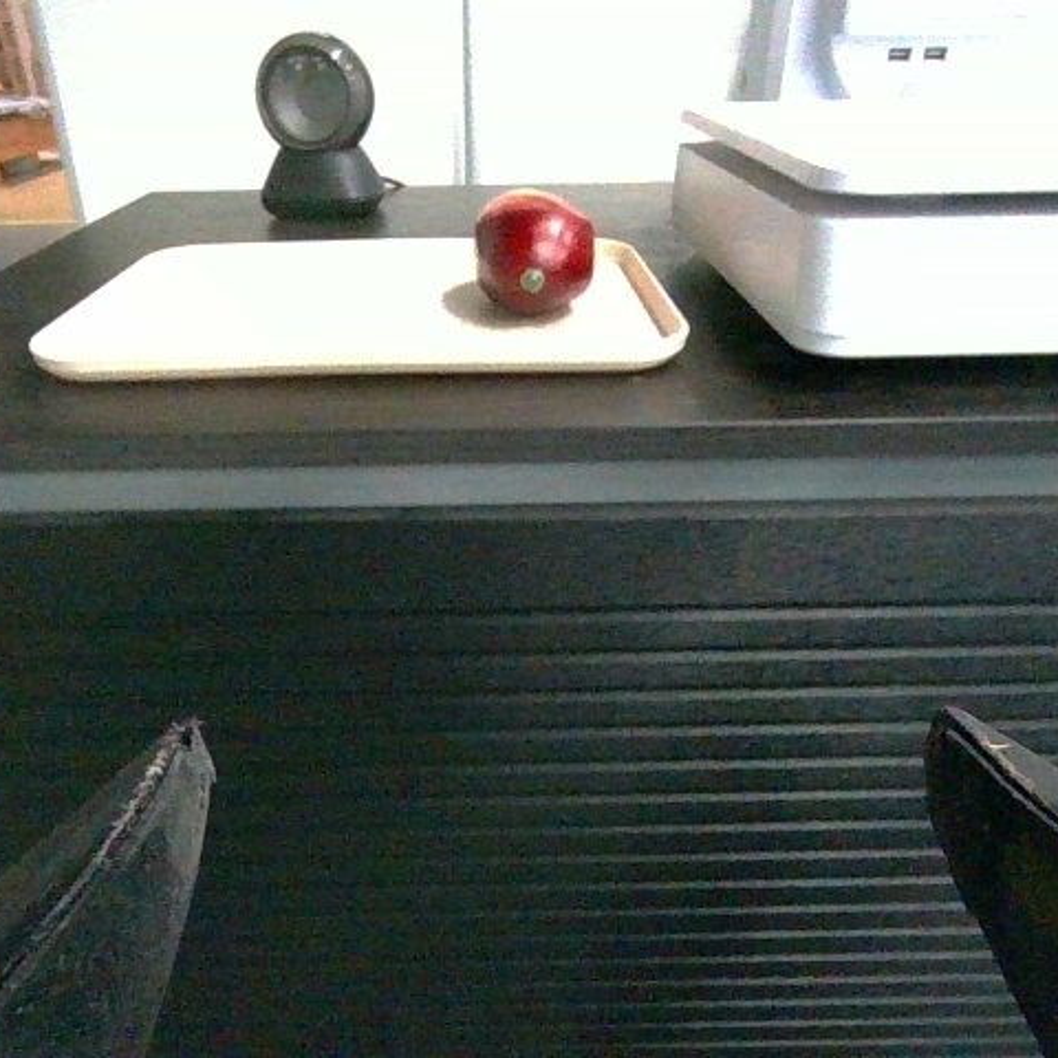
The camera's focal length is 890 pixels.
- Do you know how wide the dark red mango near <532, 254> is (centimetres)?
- ~5.8 centimetres
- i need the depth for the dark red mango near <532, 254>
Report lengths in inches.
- ~16.7 inches
